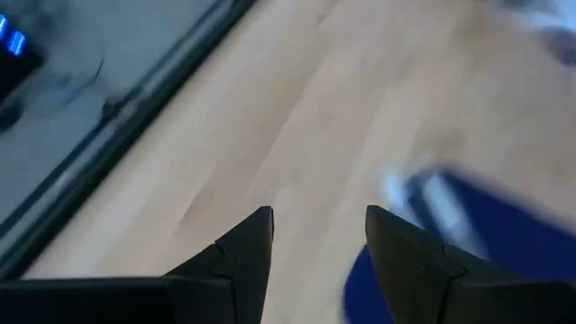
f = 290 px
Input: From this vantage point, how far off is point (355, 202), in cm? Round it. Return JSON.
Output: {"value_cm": 28}
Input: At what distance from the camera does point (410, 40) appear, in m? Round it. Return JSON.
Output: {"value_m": 0.39}
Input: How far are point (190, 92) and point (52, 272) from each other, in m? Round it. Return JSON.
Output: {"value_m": 0.25}
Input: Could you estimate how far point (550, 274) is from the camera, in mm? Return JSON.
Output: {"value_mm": 231}
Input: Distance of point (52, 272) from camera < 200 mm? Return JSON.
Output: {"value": false}
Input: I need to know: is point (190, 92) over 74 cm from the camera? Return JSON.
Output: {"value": false}
